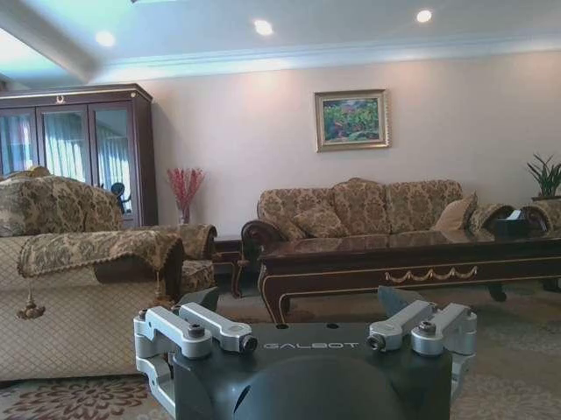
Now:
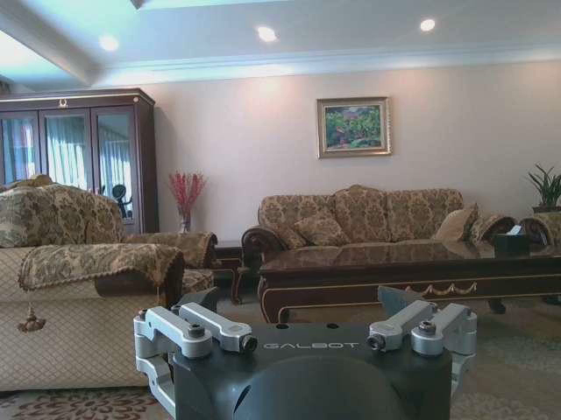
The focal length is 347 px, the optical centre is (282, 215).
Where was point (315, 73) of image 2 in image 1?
[312, 66]
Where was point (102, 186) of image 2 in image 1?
[101, 184]
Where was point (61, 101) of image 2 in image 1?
[58, 98]
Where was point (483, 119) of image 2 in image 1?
[481, 110]
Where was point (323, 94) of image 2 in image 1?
[321, 88]
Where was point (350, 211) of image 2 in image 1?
[349, 203]
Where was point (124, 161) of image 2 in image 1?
[122, 157]
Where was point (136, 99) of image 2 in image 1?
[133, 94]
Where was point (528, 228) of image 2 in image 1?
[527, 216]
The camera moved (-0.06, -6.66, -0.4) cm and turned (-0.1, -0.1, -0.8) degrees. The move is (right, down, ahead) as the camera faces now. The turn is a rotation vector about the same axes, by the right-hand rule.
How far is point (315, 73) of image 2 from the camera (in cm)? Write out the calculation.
In image 1: (312, 66)
Lens distortion: small
Corrected for the turn = (312, 66) rotated by (0.1, 0.1, 0.8) degrees = (315, 66)
Shift in y = 66 - 73 = -7 px, too small to triangulate
Depth by eye: about 375.2 cm
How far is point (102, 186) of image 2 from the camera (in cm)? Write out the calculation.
In image 1: (101, 184)
Lens distortion: small
Corrected for the turn = (101, 184) rotated by (0.1, 0.1, 0.8) degrees = (102, 181)
Shift in y = 181 - 186 = -5 px, too small to triangulate
Depth by eye: about 338.6 cm
